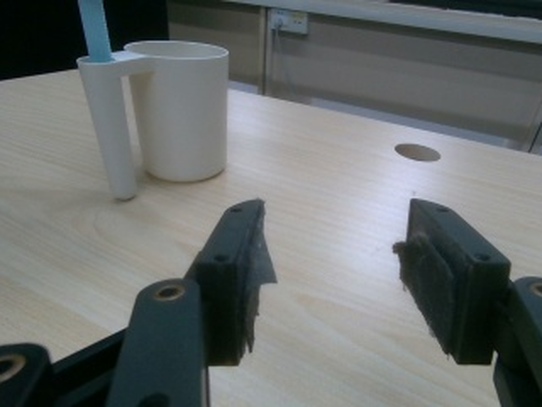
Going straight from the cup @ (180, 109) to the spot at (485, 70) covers 1454mm.
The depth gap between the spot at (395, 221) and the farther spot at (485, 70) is 1064mm.
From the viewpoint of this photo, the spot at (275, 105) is 504mm away.
